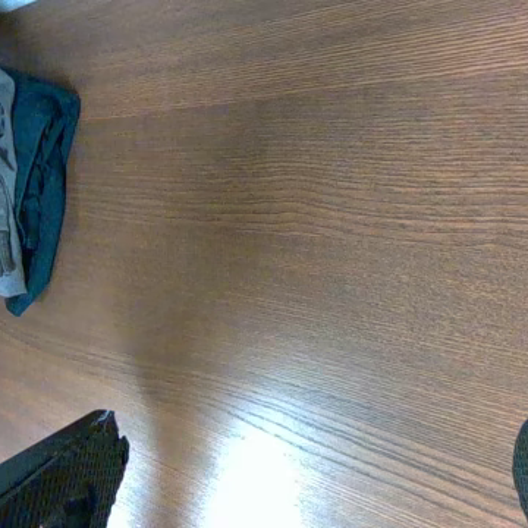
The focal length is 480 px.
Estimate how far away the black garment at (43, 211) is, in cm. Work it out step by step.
True size: about 23.0 cm
Endpoints: (43, 81), (43, 289)
Apparent size = 289 - 81 = 208 px
Depth = focal length * true size / apparent size = 480 * 23.0 / 208 = 53.1 cm
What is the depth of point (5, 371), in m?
0.627
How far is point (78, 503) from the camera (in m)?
0.080
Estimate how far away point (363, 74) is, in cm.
32.9
